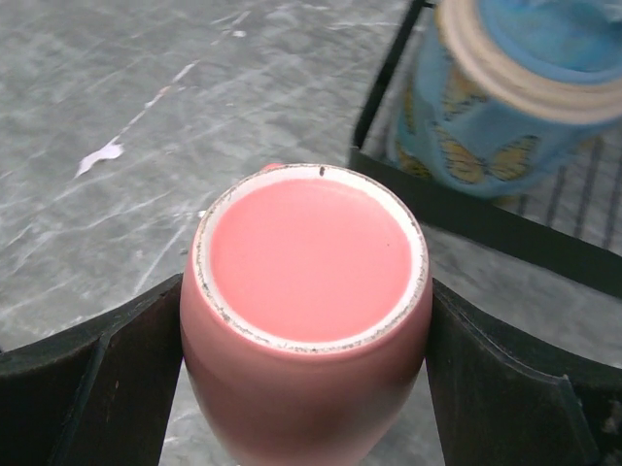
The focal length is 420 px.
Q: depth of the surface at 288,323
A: Estimated at 9.7 cm.
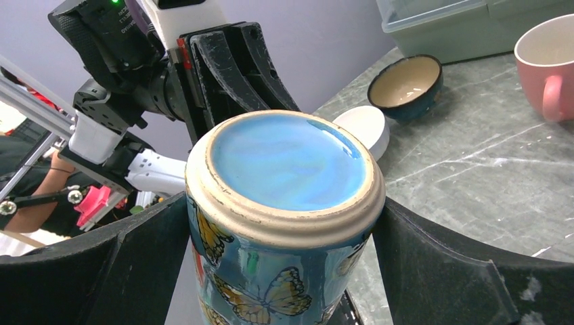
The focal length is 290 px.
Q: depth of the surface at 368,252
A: Estimated at 41.6 cm.
